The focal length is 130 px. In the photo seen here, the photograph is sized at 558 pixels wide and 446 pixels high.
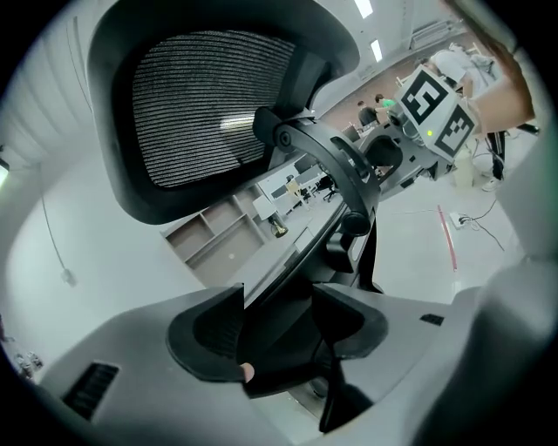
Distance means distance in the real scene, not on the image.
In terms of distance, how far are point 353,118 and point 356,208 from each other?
229.41 inches

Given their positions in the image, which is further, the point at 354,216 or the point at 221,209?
the point at 221,209

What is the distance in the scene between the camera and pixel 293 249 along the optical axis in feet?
3.082

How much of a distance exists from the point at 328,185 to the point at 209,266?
3.295 metres

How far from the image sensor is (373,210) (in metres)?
0.128

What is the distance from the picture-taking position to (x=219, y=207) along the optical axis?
1041mm

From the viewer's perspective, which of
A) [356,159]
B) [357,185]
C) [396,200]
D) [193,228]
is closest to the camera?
[357,185]

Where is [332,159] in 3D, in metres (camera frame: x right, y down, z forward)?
(0.050, -0.059, 0.114)

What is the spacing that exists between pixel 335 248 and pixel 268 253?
2.934 feet

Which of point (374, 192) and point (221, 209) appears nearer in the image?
point (374, 192)

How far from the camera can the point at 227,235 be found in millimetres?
1077

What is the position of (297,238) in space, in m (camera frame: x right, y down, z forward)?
(0.134, 0.128, 0.983)

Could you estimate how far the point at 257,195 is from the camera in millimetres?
1268

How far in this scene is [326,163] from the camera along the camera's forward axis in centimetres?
12.0

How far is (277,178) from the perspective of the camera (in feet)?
15.780

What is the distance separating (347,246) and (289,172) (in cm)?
511.9

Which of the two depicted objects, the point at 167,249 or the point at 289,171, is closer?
the point at 167,249

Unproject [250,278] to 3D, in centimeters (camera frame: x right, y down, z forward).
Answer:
(-19.3, 37.7, 81.6)

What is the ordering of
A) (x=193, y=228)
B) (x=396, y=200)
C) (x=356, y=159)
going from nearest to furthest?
(x=356, y=159)
(x=193, y=228)
(x=396, y=200)

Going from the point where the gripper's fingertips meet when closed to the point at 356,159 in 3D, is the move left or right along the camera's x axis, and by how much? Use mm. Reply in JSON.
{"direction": "right", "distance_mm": 84}

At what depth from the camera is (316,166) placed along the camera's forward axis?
2.848 metres

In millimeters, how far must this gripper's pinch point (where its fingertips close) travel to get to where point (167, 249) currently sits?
1011

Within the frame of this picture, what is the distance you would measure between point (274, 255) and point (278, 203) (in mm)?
4045

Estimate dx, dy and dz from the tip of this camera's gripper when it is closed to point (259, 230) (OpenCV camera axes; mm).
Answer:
(-192, 28, 1049)

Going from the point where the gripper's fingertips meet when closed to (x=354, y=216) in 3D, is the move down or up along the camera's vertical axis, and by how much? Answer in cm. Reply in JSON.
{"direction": "up", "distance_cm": 5.9}

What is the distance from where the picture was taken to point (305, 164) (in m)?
3.035

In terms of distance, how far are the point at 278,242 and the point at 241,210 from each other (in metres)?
0.430
